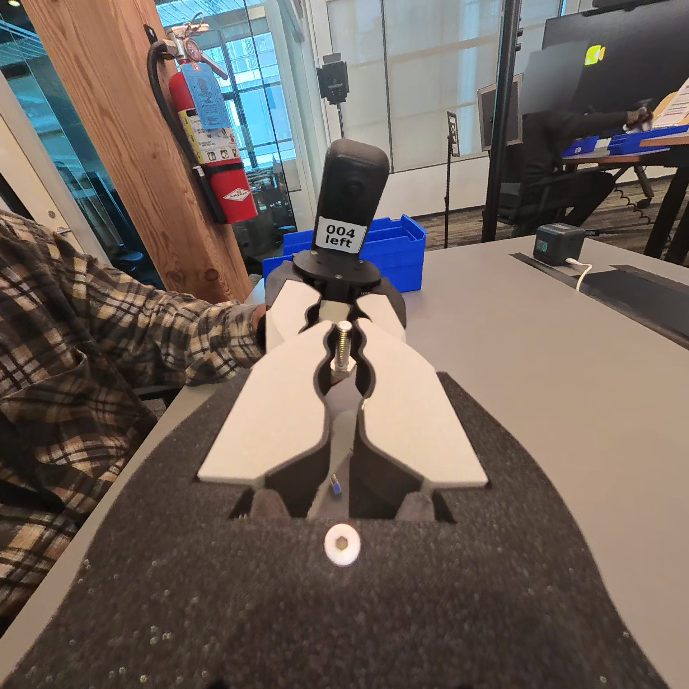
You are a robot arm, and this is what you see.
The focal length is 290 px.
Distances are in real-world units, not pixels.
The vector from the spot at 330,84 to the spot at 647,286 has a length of 3448 mm.
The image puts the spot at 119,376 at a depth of 373 mm.
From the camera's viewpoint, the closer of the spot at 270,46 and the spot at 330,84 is the spot at 330,84.
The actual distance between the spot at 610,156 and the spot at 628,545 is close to 2579 mm.
